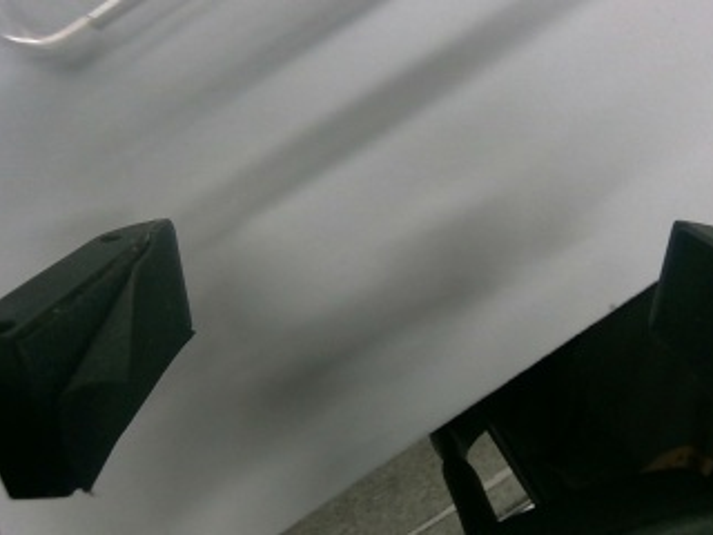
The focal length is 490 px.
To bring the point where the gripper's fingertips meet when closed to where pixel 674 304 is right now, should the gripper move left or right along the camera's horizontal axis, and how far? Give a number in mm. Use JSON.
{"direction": "right", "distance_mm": 44}

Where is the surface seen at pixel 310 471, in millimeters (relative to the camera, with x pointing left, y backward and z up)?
(12, -128, -53)

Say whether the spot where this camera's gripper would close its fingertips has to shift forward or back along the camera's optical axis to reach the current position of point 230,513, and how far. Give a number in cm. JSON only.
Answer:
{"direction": "forward", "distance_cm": 2.1}

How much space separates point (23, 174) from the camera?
0.326ft

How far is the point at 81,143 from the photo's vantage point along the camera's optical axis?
9.9 centimetres

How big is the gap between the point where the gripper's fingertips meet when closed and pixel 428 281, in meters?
0.01

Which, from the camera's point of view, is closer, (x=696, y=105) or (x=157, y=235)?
(x=157, y=235)

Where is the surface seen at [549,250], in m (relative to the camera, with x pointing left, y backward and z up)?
(-0.049, -0.119, 0.004)

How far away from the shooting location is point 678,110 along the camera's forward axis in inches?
4.44

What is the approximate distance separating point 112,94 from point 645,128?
119mm

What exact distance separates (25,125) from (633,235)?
13.9 centimetres

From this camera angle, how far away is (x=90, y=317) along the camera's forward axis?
0.07m

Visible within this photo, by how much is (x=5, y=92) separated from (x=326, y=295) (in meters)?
0.07

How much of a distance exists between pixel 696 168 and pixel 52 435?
14.4 cm

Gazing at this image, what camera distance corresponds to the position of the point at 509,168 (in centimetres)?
11.1

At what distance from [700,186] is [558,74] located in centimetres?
5.2

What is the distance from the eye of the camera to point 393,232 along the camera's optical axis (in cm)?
11.3

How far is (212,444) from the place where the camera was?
12.2cm

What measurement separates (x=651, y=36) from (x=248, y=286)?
0.362 ft

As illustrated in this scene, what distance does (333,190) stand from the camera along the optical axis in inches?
4.25

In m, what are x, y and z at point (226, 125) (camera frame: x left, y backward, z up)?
(0.026, -0.101, 0.029)

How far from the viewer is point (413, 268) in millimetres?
116

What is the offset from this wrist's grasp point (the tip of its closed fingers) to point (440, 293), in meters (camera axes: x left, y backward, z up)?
(-0.006, -0.012, -0.011)

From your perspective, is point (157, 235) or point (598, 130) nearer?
point (157, 235)

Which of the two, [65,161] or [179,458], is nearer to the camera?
[65,161]
